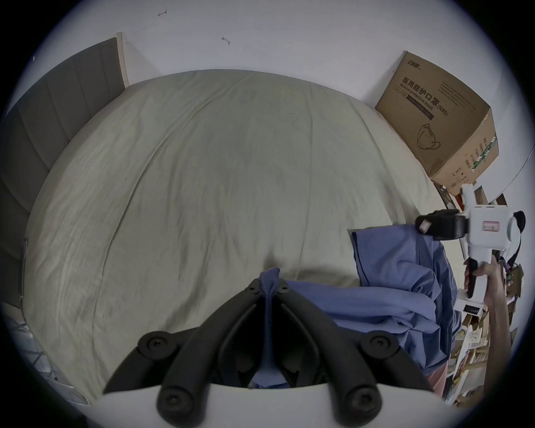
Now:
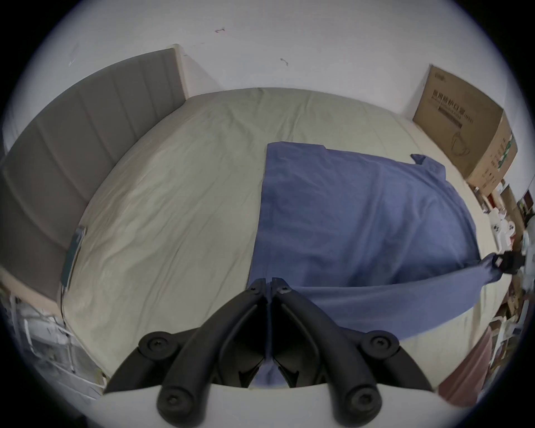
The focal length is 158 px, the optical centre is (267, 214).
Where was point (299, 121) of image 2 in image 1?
[205, 106]
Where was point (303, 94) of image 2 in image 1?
[239, 75]
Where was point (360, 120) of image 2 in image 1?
[294, 101]
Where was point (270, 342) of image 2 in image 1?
on the gripper
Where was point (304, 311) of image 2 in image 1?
on the gripper
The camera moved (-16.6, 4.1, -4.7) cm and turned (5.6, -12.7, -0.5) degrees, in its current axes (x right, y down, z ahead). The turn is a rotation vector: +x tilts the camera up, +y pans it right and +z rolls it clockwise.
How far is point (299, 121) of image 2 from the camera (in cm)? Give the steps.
Same point in image 1: (205, 106)
Lens distortion: too large to triangulate
Depth ≈ 40.5 cm
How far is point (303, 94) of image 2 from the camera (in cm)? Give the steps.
Same point in image 1: (239, 75)
Lens distortion: too large to triangulate
Depth ≈ 60.1 cm
